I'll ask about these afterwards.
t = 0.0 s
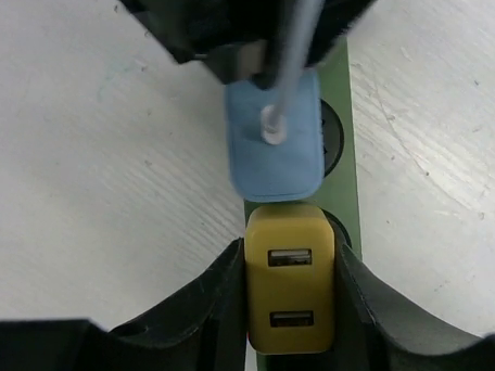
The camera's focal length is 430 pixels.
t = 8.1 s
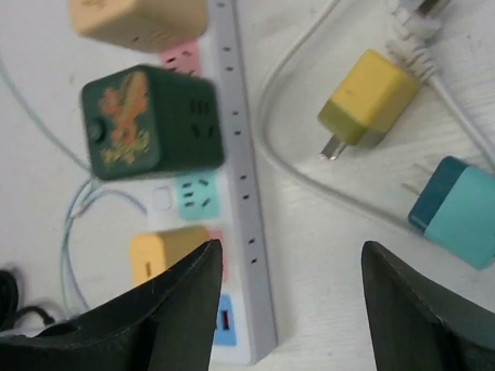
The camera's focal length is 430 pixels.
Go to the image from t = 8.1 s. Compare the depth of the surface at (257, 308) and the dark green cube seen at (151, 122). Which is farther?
surface at (257, 308)

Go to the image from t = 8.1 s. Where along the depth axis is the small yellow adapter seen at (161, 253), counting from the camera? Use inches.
9.7

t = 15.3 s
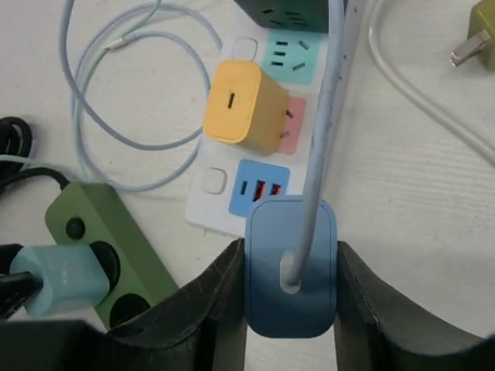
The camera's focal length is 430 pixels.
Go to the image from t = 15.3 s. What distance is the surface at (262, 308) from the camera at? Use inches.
4.9

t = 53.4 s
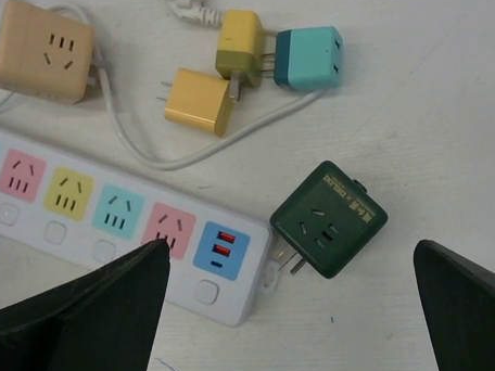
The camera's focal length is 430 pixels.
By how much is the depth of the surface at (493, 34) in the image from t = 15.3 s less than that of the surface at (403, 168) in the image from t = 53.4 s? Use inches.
4.4

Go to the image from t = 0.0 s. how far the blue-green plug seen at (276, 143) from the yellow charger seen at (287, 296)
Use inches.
1.7

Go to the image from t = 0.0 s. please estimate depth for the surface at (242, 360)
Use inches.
4.7

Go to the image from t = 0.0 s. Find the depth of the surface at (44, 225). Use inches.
8.6

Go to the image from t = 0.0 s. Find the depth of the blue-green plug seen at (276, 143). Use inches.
4.9

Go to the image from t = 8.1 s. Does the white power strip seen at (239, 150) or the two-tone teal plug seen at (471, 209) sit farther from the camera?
white power strip

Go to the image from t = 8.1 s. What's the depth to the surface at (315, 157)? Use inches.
10.5

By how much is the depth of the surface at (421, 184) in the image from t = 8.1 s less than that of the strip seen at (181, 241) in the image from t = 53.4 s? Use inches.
3.1

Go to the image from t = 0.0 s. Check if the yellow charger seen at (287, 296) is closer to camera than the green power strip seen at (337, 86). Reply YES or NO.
YES

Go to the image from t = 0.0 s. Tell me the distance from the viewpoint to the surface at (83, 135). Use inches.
8.4

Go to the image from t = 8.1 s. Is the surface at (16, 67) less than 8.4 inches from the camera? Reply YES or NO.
NO

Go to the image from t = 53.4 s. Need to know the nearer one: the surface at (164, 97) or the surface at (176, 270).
surface at (176, 270)

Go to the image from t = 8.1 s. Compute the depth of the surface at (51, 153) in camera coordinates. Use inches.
16.6

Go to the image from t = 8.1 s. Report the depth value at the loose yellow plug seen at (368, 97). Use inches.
8.2

